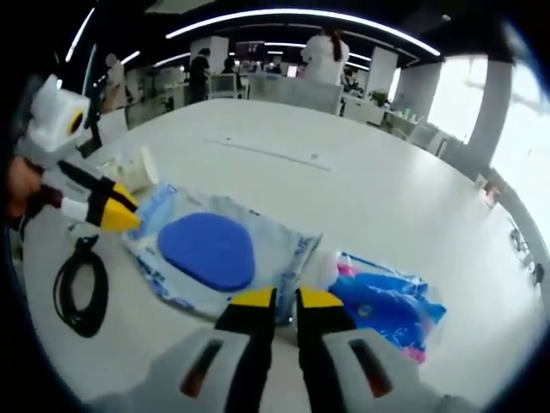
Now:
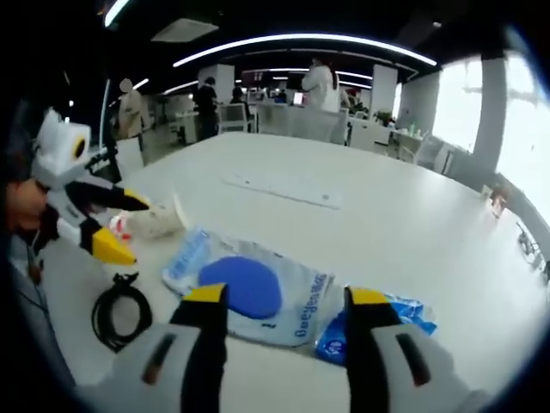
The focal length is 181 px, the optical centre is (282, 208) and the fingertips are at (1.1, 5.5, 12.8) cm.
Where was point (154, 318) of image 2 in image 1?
[110, 287]
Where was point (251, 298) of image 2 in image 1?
[217, 265]
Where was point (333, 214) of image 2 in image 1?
[321, 175]
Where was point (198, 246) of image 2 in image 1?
[163, 201]
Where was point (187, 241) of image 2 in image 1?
[152, 196]
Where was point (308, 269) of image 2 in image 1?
[290, 231]
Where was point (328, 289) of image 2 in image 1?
[313, 256]
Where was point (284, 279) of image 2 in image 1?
[259, 240]
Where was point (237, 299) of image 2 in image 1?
[199, 265]
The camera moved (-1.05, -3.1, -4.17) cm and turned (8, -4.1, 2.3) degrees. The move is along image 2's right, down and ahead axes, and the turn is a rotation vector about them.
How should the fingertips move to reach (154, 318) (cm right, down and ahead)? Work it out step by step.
Match in image 1: (110, 287)
Lens distortion: too large to triangulate
Estimated depth ~ 15.2 cm
Right of the camera ~ -16.2 cm
Down from the camera ~ 13.9 cm
Offset = (right, down, depth) - fingertips = (-16.2, 13.9, 15.2) - (1.1, 5.5, 12.8) = (-17.3, 8.4, 2.4) cm
Between the fingers? no
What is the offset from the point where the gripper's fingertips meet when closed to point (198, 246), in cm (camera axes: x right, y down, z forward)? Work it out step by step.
Match in image 1: (163, 201)
Lens distortion: too large to triangulate
Estimated depth ~ 24.0 cm
Right of the camera ~ -12.2 cm
Down from the camera ~ 5.5 cm
Offset = (right, down, depth) - fingertips = (-12.2, 5.5, 24.0) - (1.1, 5.5, 12.8) = (-13.3, 0.0, 11.2) cm
Between the fingers? no
